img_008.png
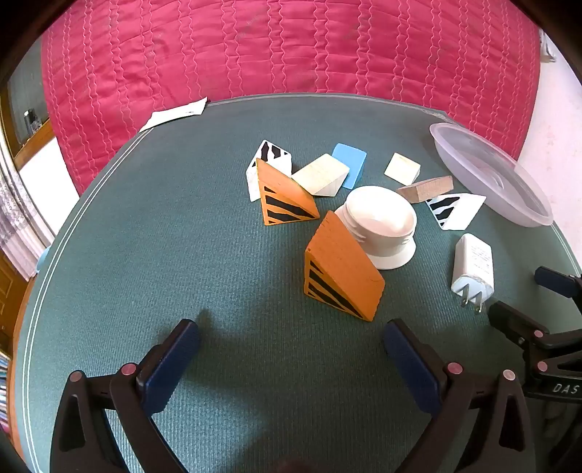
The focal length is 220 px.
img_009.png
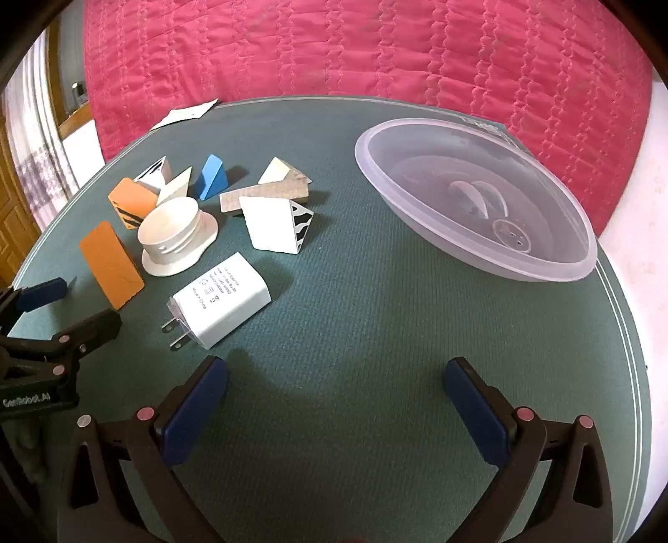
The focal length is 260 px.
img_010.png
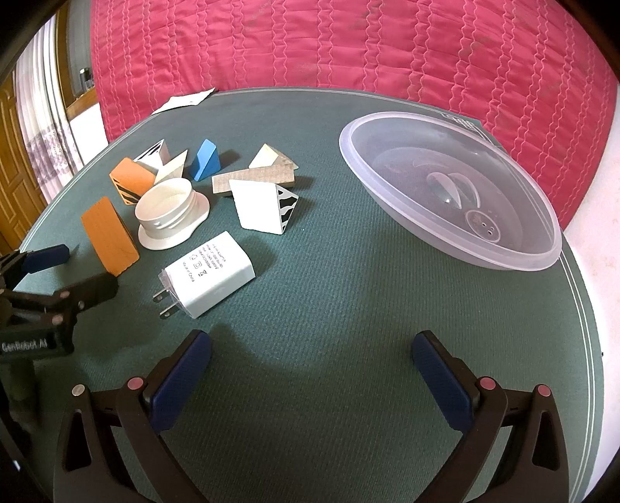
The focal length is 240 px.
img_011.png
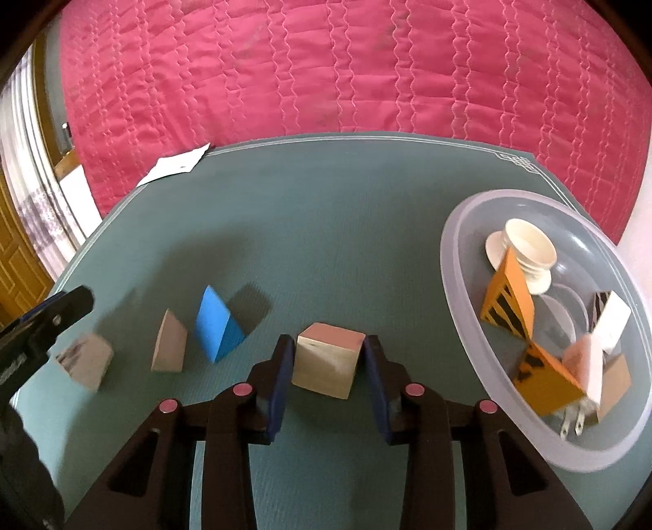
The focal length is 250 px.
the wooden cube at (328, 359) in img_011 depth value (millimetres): 111
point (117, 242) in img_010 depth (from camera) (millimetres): 129
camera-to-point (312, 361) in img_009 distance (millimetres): 115
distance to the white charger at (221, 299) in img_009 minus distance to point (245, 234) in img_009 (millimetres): -57
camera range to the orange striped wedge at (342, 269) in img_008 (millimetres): 103
